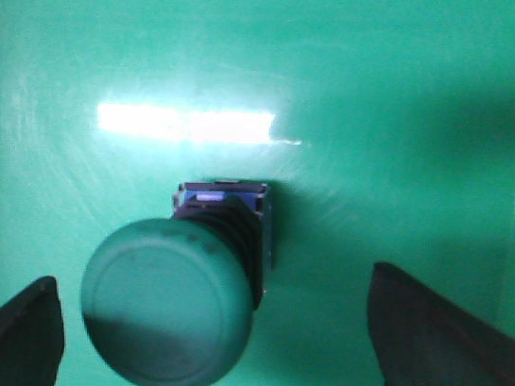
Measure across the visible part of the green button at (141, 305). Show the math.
Physical size ≈ 3.6 cm
Opposite edges: (82, 305), (251, 305)
Size in the image = 251 - 82 = 169 px
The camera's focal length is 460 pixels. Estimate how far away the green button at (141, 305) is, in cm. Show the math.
Depth = focal length · physical size / size in the image = 460 · 3.6 / 169 = 9.8 cm
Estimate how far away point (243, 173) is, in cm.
17.4
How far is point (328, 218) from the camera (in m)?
0.168
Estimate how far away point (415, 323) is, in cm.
9.3
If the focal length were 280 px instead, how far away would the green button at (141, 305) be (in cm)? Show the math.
Depth = focal length · physical size / size in the image = 280 · 3.6 / 169 = 6.0 cm
